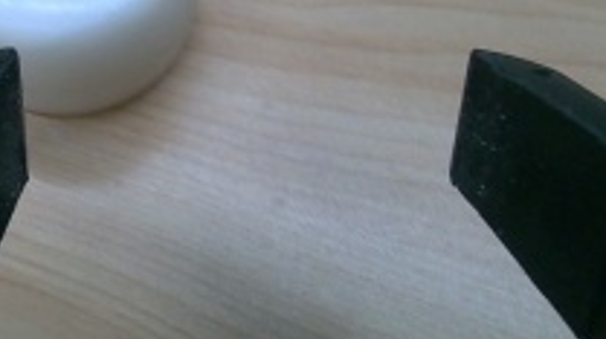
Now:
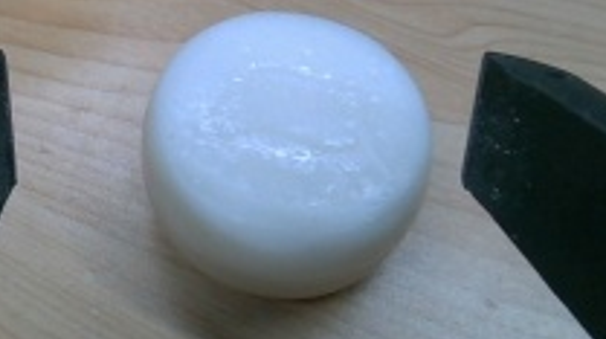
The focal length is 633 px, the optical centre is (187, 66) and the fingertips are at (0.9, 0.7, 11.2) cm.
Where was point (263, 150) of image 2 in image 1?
out of view
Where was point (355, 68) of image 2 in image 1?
out of view
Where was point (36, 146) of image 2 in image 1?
out of view
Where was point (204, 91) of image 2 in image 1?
out of view
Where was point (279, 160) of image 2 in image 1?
out of view
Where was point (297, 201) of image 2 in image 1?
[55, 2]
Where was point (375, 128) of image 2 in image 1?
out of view
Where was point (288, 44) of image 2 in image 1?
out of view
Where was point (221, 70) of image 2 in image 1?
out of view
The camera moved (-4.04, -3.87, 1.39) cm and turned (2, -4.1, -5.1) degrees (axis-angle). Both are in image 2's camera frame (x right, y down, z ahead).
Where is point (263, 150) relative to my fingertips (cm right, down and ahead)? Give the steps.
Same point in image 1: out of view, so can't triangulate
Depth ≈ 13.3 cm
Right of the camera = (x − centre x) × depth / focal length = (263 − 187) × 13.3 / 633 = 1.6 cm
Down from the camera = (y − centre y) × depth / focal length = (150 − 66) × 13.3 / 633 = 1.8 cm
Offset = (right, down, depth) − fingertips = (1.6, 1.8, 13.3) − (0.9, 0.7, 11.2) = (0.7, 1.1, 2.1) cm
Between the fingers? no
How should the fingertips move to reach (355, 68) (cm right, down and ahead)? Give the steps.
Same point in image 1: out of view, so can't triangulate
Depth ≈ 14.4 cm
Right of the camera = (x − centre x) × depth / focal length = (355 − 187) × 14.4 / 633 = 3.8 cm
Down from the camera = (y − centre y) × depth / focal length = (68 − 66) × 14.4 / 633 = 0.0 cm
Offset = (right, down, depth) − fingertips = (3.8, 0.0, 14.4) − (0.9, 0.7, 11.2) = (2.9, -0.7, 3.2) cm
Between the fingers? no
